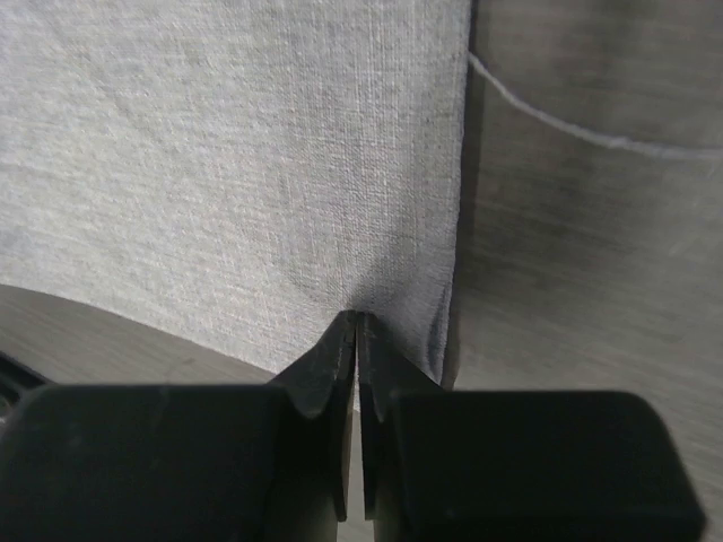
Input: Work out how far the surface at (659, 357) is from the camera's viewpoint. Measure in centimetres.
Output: 11
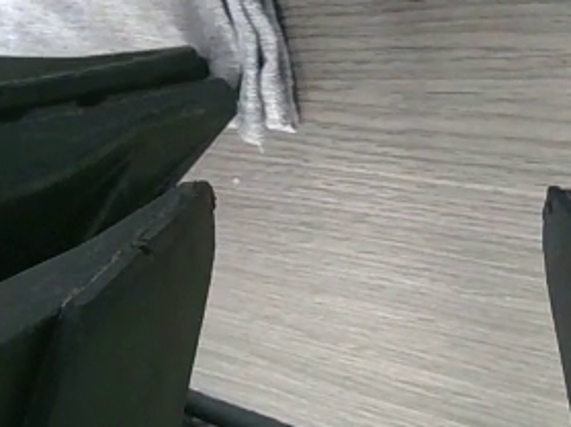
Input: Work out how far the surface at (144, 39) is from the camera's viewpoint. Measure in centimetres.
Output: 24
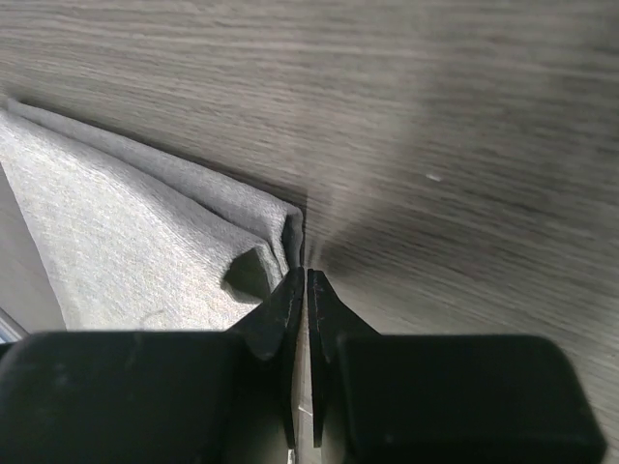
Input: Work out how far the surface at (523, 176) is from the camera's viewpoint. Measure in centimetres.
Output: 10
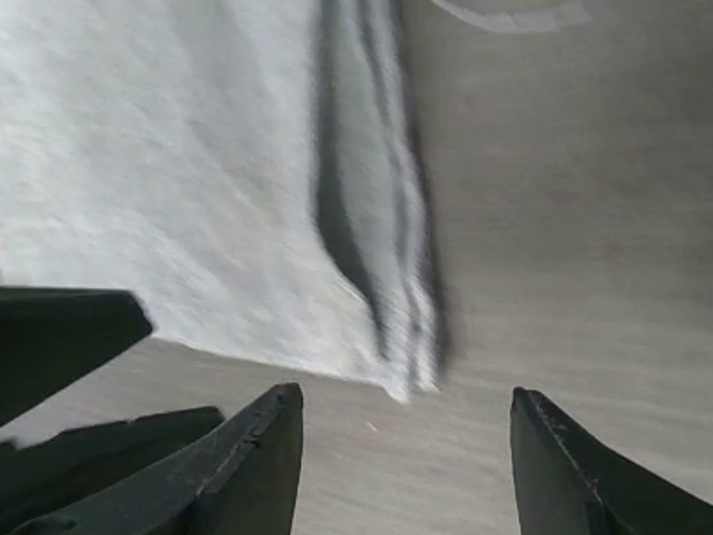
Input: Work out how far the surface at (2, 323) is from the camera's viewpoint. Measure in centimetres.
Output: 18
